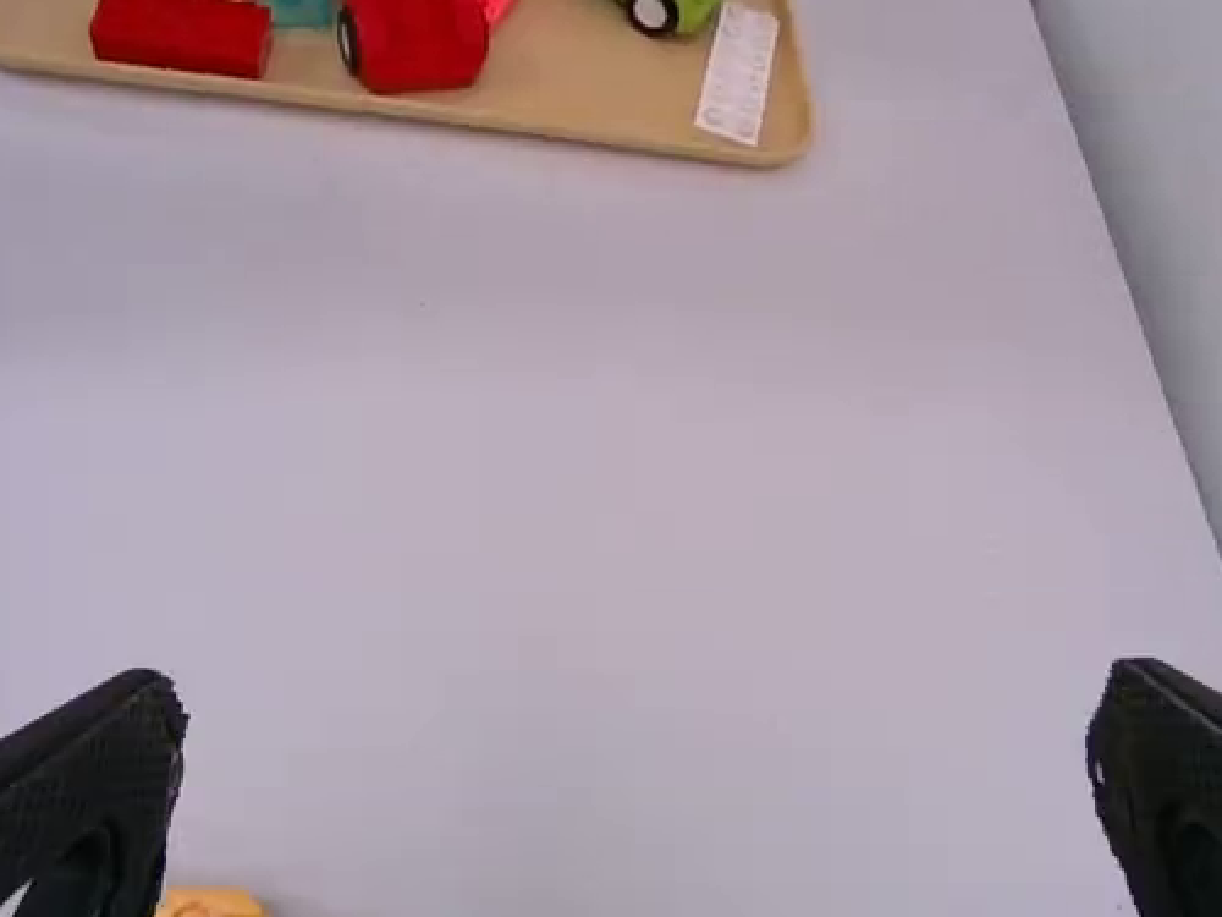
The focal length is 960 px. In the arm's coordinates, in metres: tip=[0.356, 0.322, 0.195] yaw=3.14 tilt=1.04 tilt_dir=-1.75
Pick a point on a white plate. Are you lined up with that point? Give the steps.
White plate: at (739, 74)
Spot straight below the gripper: (430, 881)
Gap right in the picture ≈ 0.111 m
Gap up in the picture ≈ 0.356 m
Picture right, in the arm's axes = (cos(yaw), sin(yaw)) = (cos(3.14), sin(3.14)) = (-1.000, 0.002)
Picture up, in the arm's axes = (-sin(yaw), cos(yaw)) = (-0.002, -1.000)
Move = gap right · picture right + gap up · picture up = 0.111 · (-1.000, 0.002) + 0.356 · (-0.002, -1.000) = (-0.112, -0.356) m
New position = tip + move = (0.356, 0.322) + (-0.112, -0.356) = (0.244, -0.034) m
Distance to move = √((-0.112)² + (-0.356)²) = 0.373 m
Lined up (within 0.02 m)? 0.373 ≥ 0.02, so no
